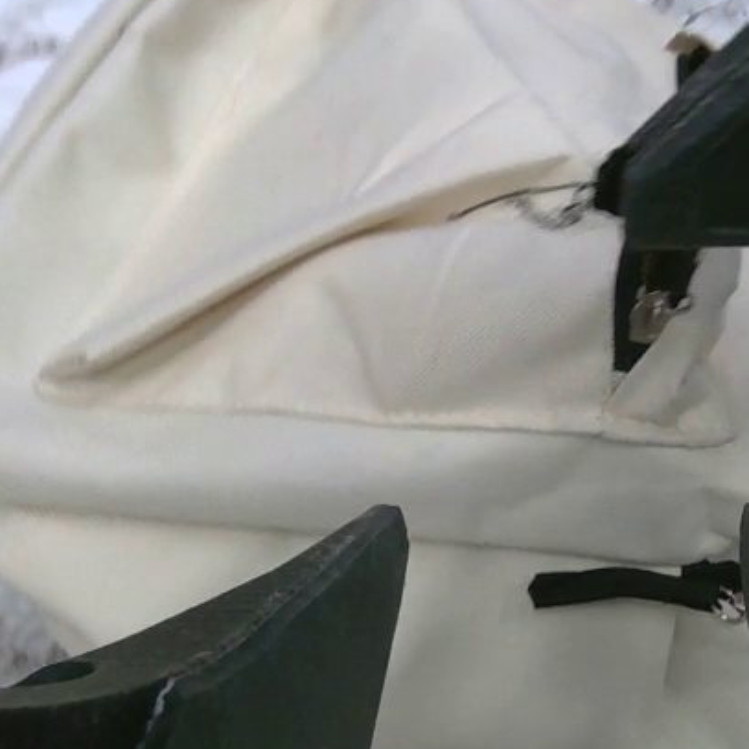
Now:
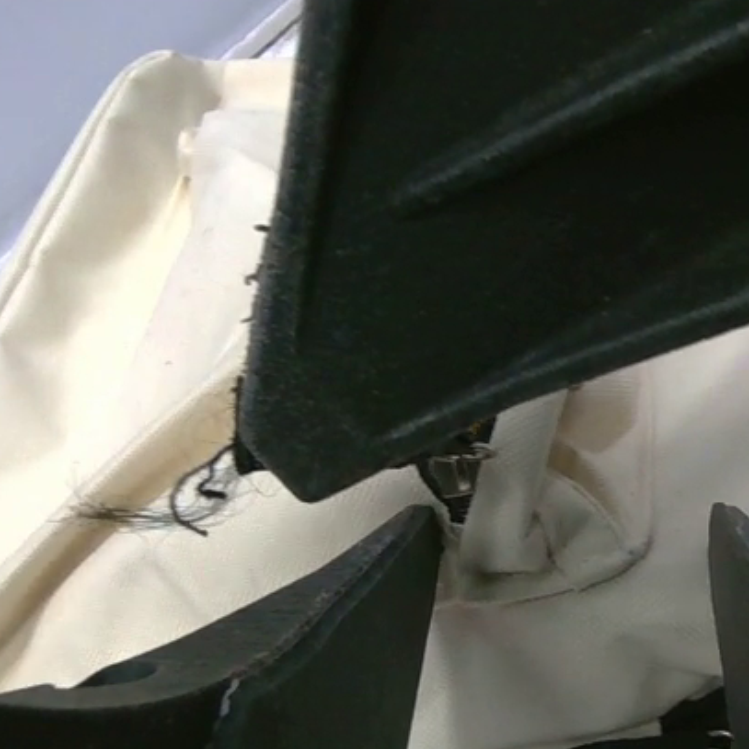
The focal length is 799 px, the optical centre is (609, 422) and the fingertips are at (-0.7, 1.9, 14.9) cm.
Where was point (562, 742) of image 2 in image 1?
[607, 560]
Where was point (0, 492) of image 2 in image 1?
[115, 191]
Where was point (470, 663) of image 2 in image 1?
[575, 479]
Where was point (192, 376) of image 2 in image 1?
[366, 144]
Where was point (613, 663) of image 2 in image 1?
[676, 510]
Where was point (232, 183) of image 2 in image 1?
[425, 1]
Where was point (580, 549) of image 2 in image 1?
[697, 418]
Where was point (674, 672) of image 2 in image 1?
[710, 533]
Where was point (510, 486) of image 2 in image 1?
[678, 349]
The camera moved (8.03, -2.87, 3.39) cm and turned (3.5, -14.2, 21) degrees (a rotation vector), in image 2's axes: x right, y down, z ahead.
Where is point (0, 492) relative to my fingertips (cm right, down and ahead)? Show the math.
In image 1: (115, 191)
Lens distortion: small
Corrected for the turn = (115, 191) rotated by (-3.5, 14.2, -21) degrees = (323, 400)
Shift in x = 323 - 0 = 323 px
Pixels from centre = 323 - 609 = -286 px
Depth = (focal length * move right - pixels from centre * move ahead) / shift = (799 * 8.03 - (-286) * 3.39) / 323 = (6415.97 - (-969.54)) / 323 = 7385.51 / 323 = 22.9 cm
Right of the camera: about -17.7 cm
Down from the camera: about 2.0 cm
From the fingertips = (right, down, depth) - fingertips = (-17.7, 2.0, 22.9) - (-0.7, 1.9, 14.9) = (-17.0, 0.1, 8.0) cm
Is that point where the fingertips would close? no
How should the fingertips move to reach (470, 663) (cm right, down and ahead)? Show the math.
In image 1: (575, 479)
Lens distortion: small
Corrected for the turn = (575, 479) rotated by (-3.5, 14.2, -21) degrees = (804, 501)
Shift in x = 804 - 470 = 334 px
Pixels from centre = 804 - 609 = 195 px
Depth = (focal length * move right - pixels from centre * move ahead) / shift = (799 * 8.03 - 195 * 3.39) / 334 = (6415.97 - 661.05) / 334 = 5754.92 / 334 = 17.2 cm
Right of the camera = (x - centre x) * depth / focal length = (470 - 609) * 17.2 / 799 = -3.0 cm
Down from the camera = (y - centre y) * depth / focal length = (663 - 422) * 17.2 / 799 = 5.2 cm
From the fingertips = (right, down, depth) - fingertips = (-3.0, 5.2, 17.2) - (-0.7, 1.9, 14.9) = (-2.3, 3.3, 2.3) cm
Is that point where the fingertips would close? no
